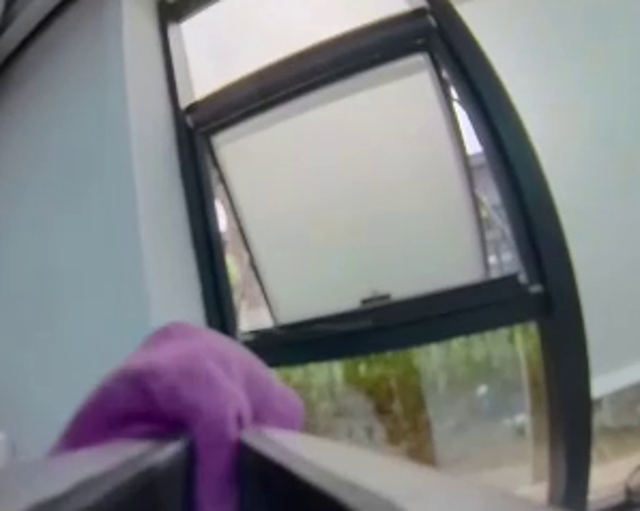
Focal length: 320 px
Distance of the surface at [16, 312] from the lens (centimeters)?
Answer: Roughly 75.2 centimeters.
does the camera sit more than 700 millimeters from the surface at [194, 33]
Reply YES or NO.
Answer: YES.
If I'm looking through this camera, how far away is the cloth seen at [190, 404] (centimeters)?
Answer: Roughly 8.9 centimeters.
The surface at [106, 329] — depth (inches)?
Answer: Roughly 25.9 inches.
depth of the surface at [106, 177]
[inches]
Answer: Roughly 28.1 inches.
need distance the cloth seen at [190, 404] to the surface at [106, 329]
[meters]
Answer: Roughly 0.753 meters.
